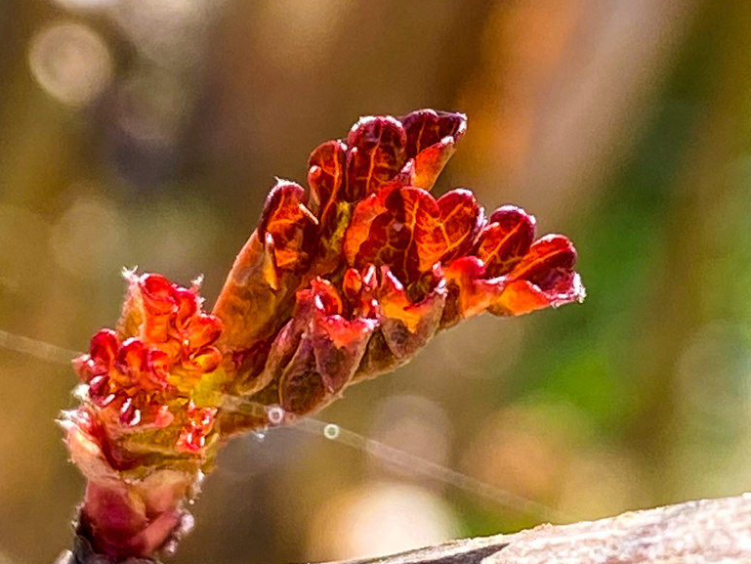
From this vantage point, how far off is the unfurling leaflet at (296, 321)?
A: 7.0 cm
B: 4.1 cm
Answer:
A
